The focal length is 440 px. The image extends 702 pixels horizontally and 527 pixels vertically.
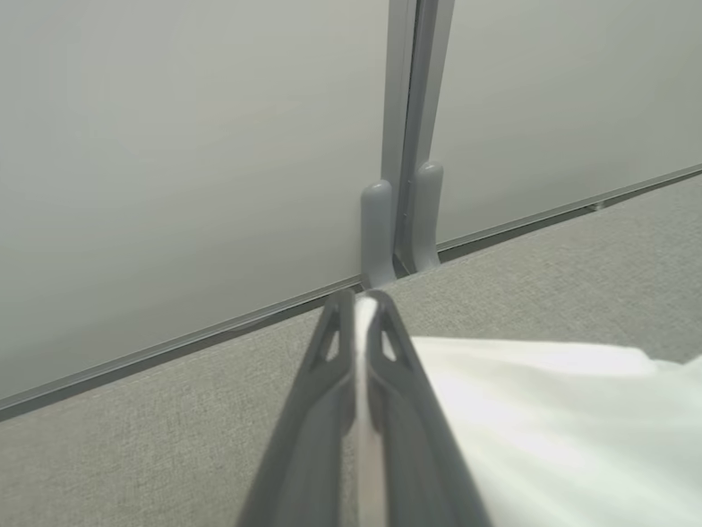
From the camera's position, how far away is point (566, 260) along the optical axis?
0.846ft

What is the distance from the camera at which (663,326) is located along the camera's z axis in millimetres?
221

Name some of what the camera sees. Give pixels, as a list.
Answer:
- grey post [408,152]
- white fabric [600,439]

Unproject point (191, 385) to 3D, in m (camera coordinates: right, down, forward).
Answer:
(-0.074, 0.057, 0.205)

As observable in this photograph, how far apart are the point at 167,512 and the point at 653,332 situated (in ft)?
0.79

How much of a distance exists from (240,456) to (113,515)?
5.0 centimetres

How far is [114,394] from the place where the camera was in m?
0.20

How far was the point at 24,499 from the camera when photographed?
173 mm

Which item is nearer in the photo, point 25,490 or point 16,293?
point 25,490

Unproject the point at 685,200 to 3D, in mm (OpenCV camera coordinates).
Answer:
(243, -46, 307)

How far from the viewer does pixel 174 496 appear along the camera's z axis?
17.0cm

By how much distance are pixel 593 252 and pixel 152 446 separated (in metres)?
0.26

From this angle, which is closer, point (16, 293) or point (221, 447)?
point (221, 447)

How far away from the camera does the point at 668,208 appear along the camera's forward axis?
0.30 m

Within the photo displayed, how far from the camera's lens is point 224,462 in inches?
7.01

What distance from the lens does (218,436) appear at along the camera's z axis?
186 mm

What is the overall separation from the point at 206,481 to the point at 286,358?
63 millimetres
